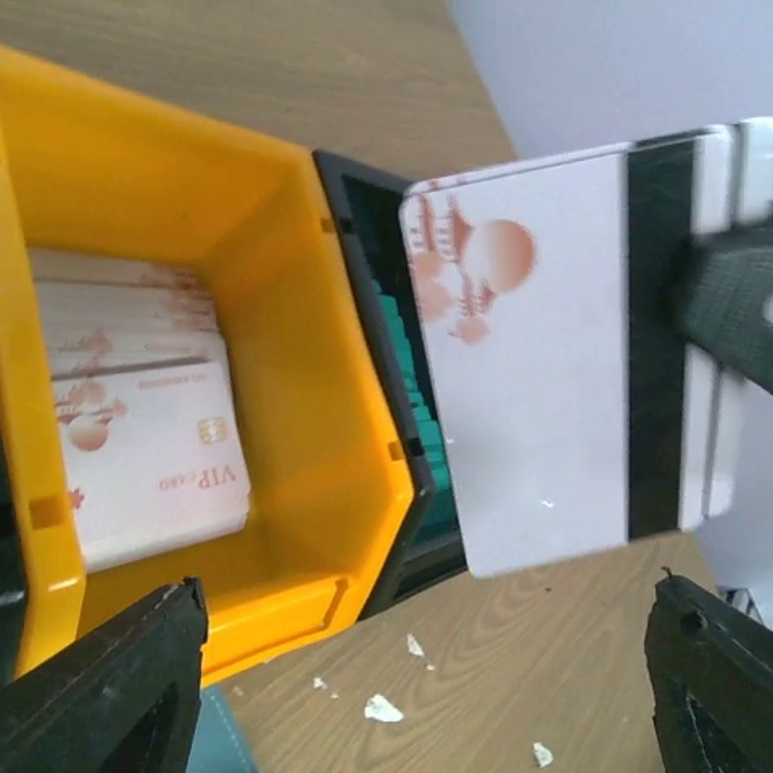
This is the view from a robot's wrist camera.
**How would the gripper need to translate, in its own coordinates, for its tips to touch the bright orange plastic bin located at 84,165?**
4.2 in to the left, 2.0 in up and 5.5 in forward

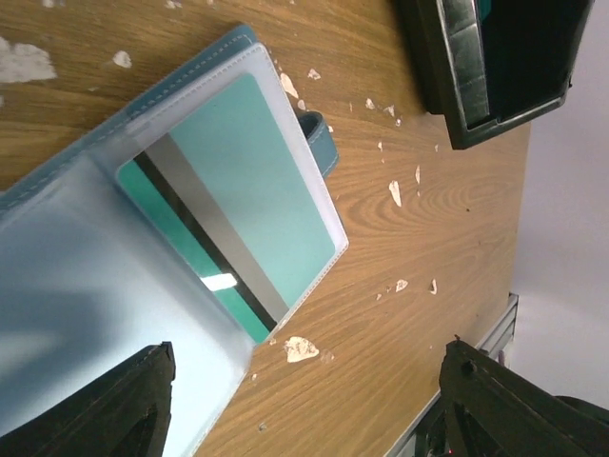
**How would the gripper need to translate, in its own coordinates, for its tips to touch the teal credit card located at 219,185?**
1.1 in to the left, 1.3 in up and 1.7 in forward

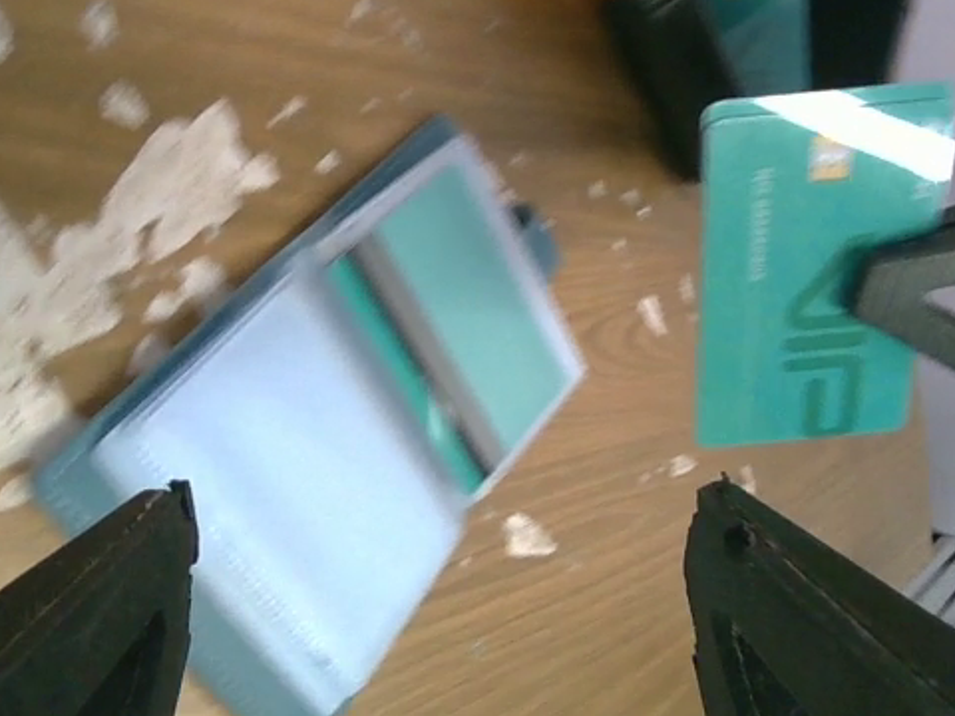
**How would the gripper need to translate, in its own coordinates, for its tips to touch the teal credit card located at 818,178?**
3.3 in to the right, 0.5 in up and 3.6 in forward

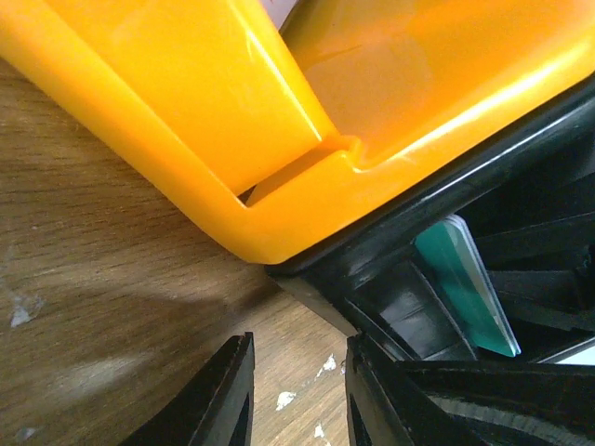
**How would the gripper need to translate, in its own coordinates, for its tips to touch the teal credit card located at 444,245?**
1.3 in to the right, 1.3 in up and 0.1 in forward

